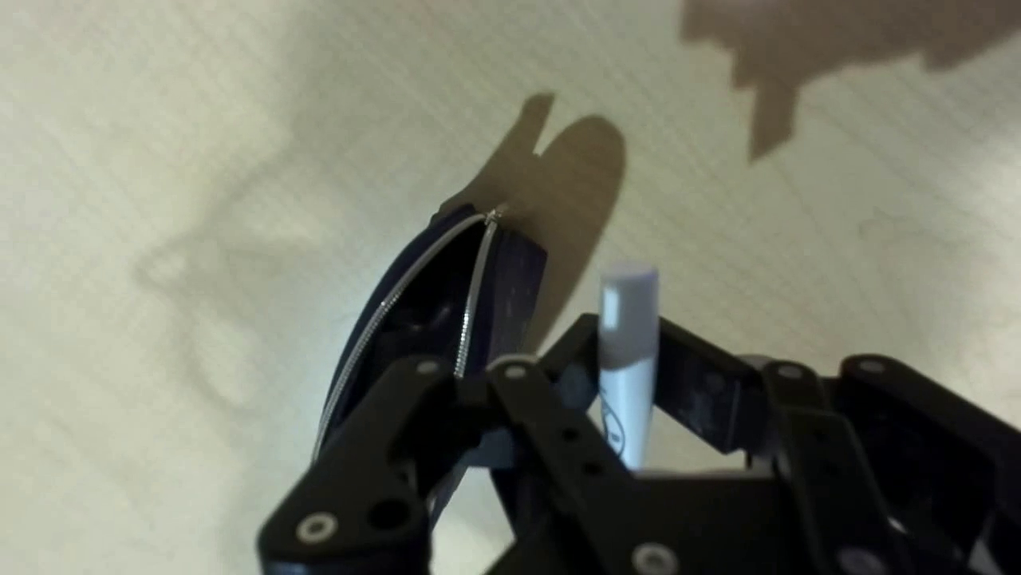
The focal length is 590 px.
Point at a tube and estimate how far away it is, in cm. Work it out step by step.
Position in the image: (628, 344)
Opposite edges: (599, 366), (657, 366)
Span in pixels = 657 - 599 = 58 px
True span ~ 1.6 cm
Depth = focal length * true span / span in pixels = 590 * 1.6 / 58 = 16.3 cm
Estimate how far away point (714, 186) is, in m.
0.27
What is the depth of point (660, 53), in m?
0.26
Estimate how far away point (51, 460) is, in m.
0.40
